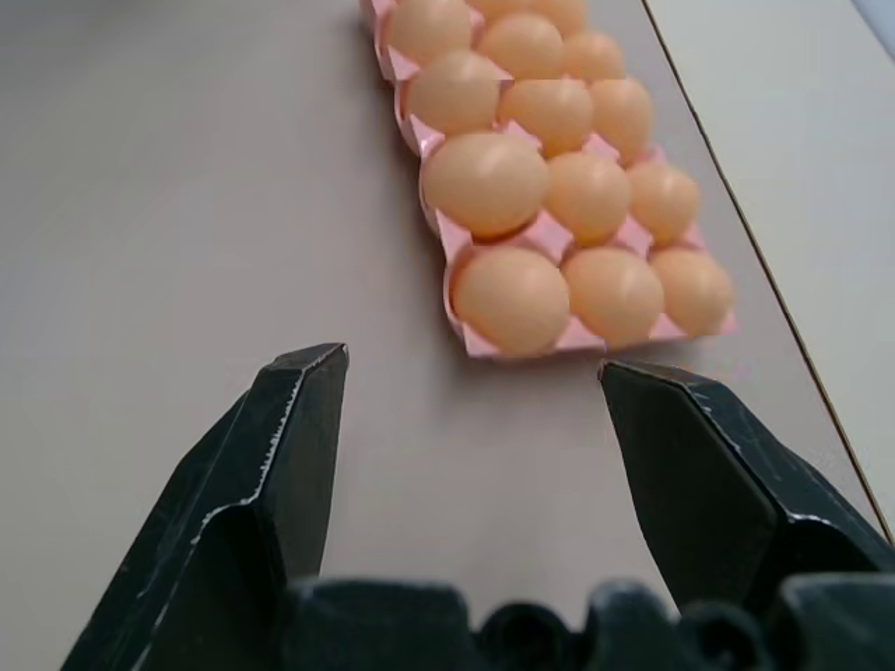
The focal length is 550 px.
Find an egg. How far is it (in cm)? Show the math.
Position in the image: (511, 294)
Opposite edges: (468, 262), (560, 333)
Size in the image = √((560 − 468)² + (333 − 262)²) = 116 px
Actual size ≈ 4.2 cm
Distance from the camera = focal length × actual size / size in the image = 550 × 4.2 / 116 = 19.9 cm
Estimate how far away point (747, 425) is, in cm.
6.8
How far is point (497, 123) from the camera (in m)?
0.245
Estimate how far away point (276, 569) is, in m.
0.063
